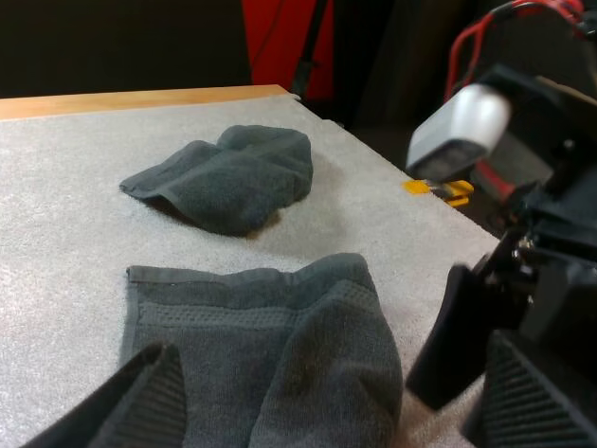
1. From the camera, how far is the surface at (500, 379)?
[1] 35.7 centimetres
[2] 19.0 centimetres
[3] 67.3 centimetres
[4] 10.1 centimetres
[4]
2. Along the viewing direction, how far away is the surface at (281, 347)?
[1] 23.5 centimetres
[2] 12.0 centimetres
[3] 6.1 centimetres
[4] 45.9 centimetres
[4]
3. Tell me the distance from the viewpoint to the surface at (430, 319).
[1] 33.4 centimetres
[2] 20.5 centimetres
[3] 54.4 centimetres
[3]
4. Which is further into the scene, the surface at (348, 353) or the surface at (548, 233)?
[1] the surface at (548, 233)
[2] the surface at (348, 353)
[2]
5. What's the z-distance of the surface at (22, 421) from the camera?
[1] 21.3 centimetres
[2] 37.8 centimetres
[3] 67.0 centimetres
[2]
